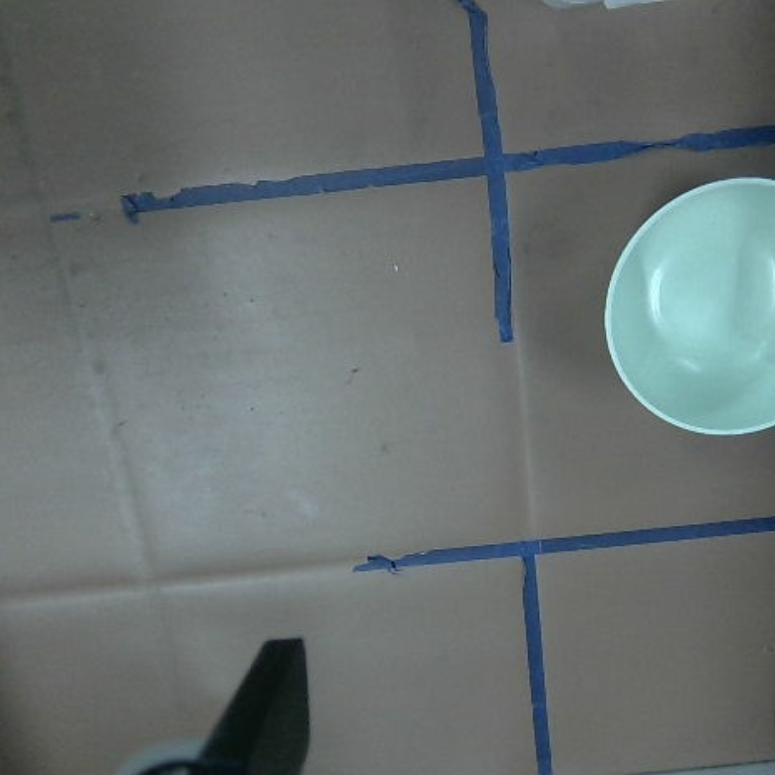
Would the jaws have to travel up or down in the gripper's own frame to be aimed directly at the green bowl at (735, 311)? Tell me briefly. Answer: The gripper should go up.
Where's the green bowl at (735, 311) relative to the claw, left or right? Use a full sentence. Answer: Relative to the gripper, the green bowl at (735, 311) is on the right.
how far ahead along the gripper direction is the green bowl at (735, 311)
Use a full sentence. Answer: Projected onto the approach axis, the distance from the fingertips to the green bowl at (735, 311) comes to 29.5 centimetres.
